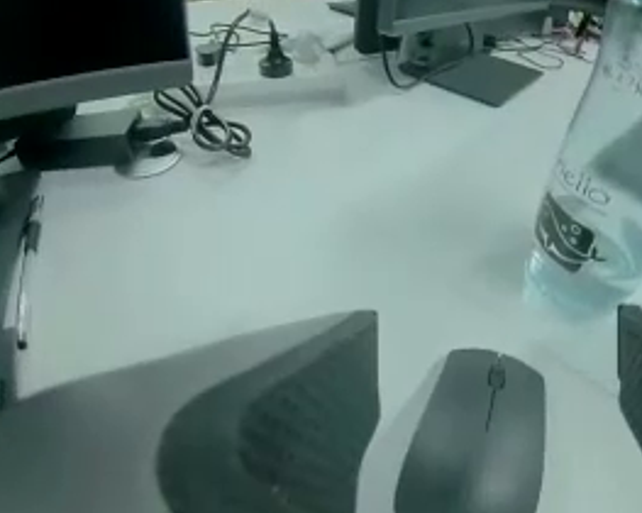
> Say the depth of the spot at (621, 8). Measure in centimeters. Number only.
9.7
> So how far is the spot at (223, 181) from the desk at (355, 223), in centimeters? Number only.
12.8
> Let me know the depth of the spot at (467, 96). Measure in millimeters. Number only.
458
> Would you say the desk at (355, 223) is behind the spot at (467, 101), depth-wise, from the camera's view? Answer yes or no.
no
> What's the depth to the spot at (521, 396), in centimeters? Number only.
17.3
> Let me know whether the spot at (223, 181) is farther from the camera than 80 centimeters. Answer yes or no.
no
